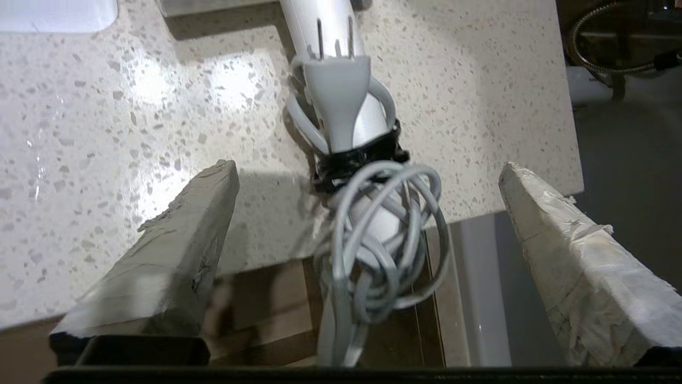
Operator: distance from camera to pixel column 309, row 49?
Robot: 0.162 metres.
